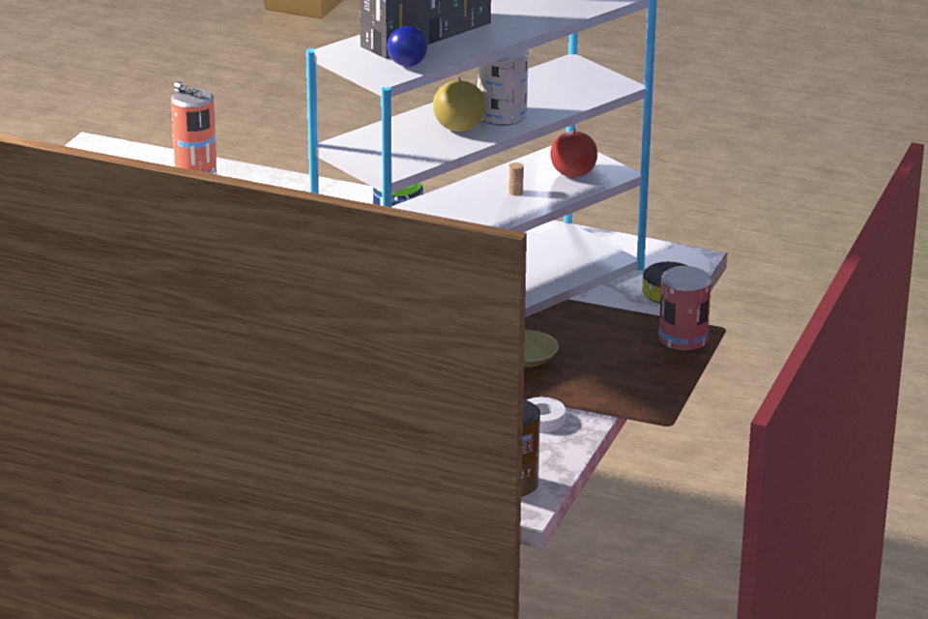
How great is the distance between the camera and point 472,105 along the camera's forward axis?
3.832 meters

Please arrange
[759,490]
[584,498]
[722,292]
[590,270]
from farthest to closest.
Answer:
[722,292], [584,498], [590,270], [759,490]

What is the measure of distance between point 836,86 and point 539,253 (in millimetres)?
2503

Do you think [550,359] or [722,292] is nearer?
[550,359]

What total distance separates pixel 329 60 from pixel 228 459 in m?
0.616

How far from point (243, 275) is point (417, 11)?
592 mm

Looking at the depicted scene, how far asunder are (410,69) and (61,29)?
324.1 centimetres

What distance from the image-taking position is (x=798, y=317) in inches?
215.99

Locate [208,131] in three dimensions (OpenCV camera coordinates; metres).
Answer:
(-0.395, -0.275, 4.065)

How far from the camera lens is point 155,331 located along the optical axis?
135.10 inches

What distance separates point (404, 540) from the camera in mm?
3436

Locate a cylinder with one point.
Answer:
(515, 179)

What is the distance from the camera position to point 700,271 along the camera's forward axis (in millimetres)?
3931

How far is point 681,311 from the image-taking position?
390.5 cm

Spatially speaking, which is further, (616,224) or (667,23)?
(667,23)

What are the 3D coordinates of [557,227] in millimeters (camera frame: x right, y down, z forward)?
(151, -132, 4254)

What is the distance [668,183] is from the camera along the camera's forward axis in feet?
19.779

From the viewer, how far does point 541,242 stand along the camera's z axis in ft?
13.812
